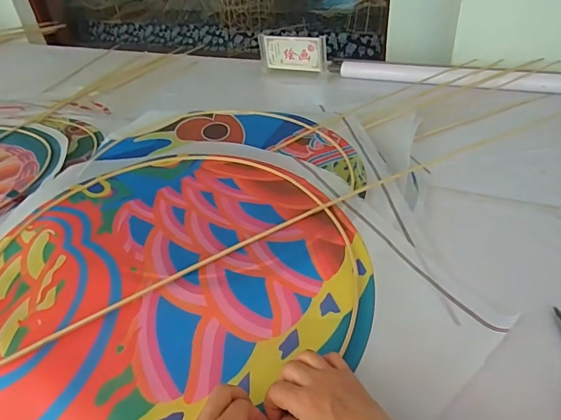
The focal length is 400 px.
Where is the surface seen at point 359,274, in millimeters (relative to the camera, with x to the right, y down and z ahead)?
(104, 85, 533)

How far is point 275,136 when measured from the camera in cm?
82.9

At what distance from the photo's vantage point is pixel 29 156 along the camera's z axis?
2.790 ft

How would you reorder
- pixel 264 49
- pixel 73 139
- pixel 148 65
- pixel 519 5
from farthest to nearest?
pixel 148 65 > pixel 264 49 > pixel 519 5 > pixel 73 139

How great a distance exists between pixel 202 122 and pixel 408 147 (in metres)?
0.442

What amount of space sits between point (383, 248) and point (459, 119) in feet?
1.677

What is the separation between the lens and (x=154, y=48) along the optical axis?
2554 millimetres

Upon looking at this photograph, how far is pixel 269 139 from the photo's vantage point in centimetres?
82.5

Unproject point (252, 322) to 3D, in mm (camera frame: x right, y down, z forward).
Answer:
(-34, 135, 484)

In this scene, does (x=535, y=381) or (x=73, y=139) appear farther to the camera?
(x=73, y=139)

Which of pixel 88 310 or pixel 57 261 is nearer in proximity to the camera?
pixel 88 310

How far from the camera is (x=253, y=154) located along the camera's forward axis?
0.743 metres

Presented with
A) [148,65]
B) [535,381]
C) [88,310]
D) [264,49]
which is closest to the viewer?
[535,381]

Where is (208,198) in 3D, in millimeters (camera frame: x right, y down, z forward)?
(-116, -18, 652)

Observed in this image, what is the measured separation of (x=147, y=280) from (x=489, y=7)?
1.134 meters

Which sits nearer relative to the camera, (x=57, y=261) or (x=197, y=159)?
(x=57, y=261)

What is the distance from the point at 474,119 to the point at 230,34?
164.1 centimetres

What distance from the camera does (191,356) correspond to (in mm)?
453

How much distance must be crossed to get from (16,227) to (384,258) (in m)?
0.545

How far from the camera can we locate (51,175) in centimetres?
78.1

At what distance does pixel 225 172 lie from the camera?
2.334ft

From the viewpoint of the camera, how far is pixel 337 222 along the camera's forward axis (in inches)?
23.83

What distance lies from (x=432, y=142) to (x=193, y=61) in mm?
1037
